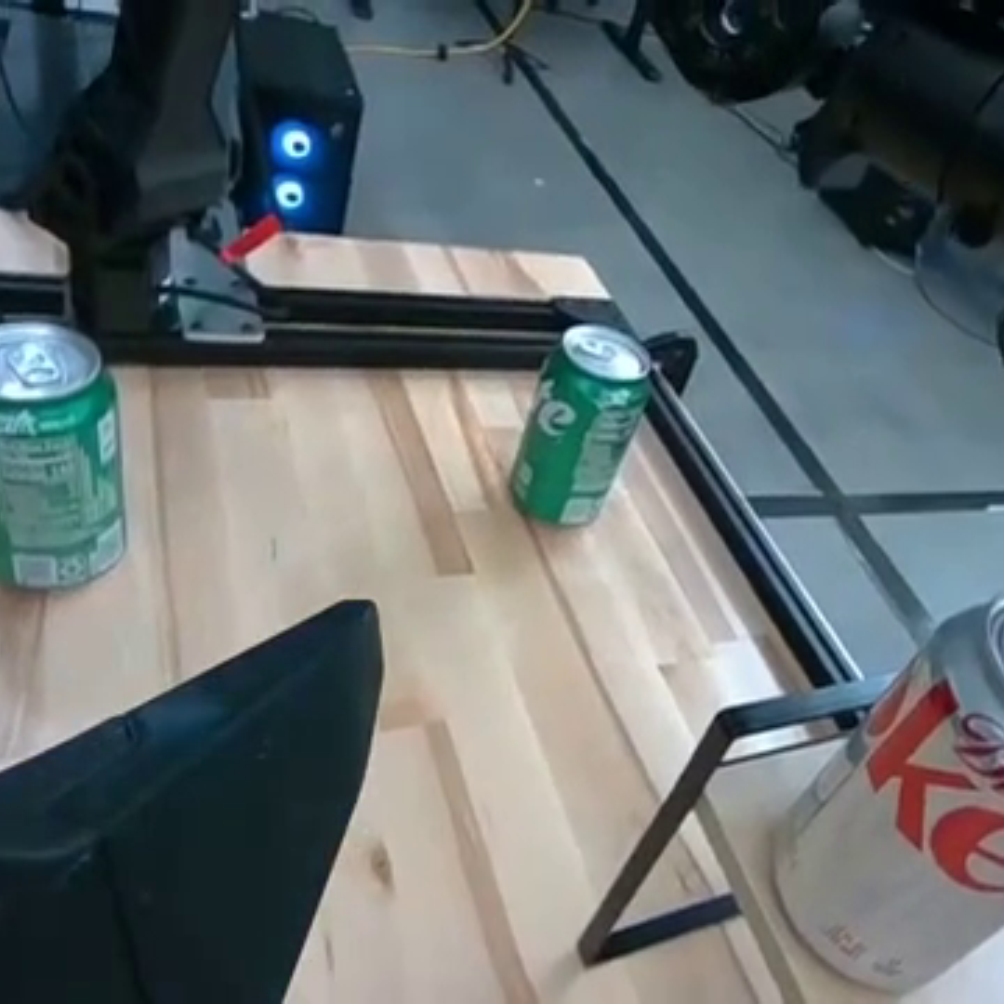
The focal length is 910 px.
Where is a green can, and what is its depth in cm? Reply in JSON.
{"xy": [29, 400], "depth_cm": 37.1}
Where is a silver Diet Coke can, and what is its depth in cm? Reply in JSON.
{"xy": [930, 838], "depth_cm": 22.7}
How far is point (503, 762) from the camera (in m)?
0.454
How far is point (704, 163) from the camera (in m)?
3.597
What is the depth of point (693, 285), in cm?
275.0
